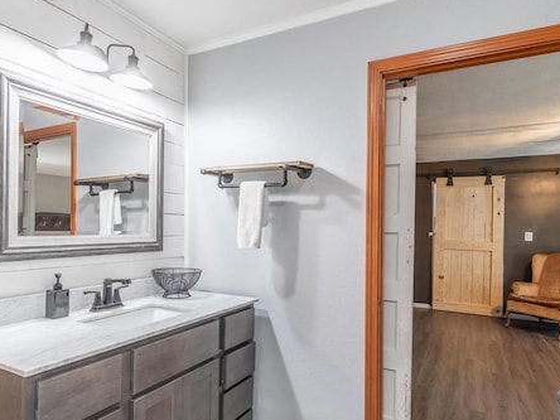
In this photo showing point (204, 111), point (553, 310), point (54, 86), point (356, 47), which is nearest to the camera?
point (54, 86)

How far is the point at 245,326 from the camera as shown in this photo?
2054mm

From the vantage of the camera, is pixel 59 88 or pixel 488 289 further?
pixel 488 289

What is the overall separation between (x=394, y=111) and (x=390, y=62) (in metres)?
0.29

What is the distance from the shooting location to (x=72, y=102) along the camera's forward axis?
5.85ft

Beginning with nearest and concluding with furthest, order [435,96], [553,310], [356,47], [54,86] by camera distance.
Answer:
1. [54,86]
2. [356,47]
3. [435,96]
4. [553,310]

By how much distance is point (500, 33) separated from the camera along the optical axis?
1747mm

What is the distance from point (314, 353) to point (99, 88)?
5.91 feet

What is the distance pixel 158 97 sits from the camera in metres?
2.28

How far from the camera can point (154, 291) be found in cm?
218

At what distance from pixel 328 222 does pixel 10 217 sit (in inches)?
58.0

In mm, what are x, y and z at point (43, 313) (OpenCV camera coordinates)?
(-1040, 455, 1605)

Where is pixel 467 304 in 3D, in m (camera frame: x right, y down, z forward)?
(2.78, 1.42, 5.70)

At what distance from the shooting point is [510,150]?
210 inches

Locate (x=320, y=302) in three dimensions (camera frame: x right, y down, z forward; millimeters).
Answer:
(220, 504, 2055)

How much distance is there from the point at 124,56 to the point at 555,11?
2052mm

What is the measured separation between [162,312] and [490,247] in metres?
5.14

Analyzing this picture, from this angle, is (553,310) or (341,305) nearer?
(341,305)

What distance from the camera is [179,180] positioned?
2442 millimetres

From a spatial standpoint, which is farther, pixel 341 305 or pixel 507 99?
pixel 507 99

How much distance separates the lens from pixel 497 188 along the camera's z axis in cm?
558

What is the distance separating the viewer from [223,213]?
2.36 meters

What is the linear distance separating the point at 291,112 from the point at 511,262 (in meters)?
4.77
